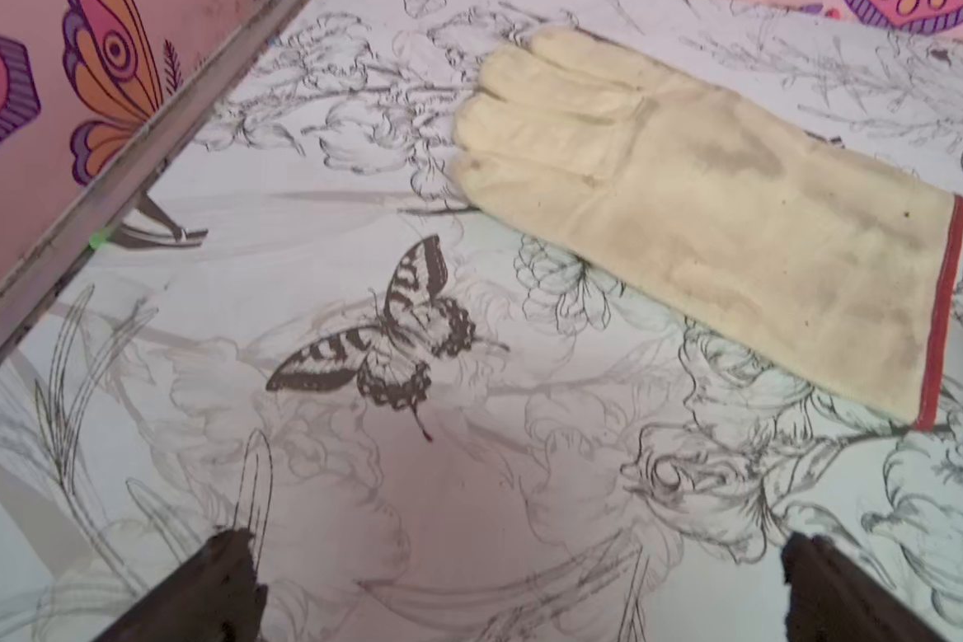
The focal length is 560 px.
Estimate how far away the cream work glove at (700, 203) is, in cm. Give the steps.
Physical size ~ 23.9 cm
Edges: (472, 97), (946, 318)
Size in pixels = sqrt((946 - 472)**2 + (318 - 97)**2) = 523 px
Distance = focal length * physical size / size in pixels = 560 * 23.9 / 523 = 25.6 cm
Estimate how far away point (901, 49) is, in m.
0.369
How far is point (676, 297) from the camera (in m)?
0.231
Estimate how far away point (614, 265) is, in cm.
23.8
